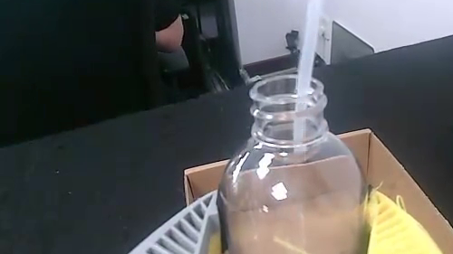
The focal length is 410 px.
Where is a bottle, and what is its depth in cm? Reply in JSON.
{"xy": [293, 189], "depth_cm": 10.5}
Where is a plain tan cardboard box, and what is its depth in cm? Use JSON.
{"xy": [381, 168], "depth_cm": 32.2}
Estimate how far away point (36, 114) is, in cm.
62.0
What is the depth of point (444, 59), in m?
0.555
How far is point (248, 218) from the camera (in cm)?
10.8
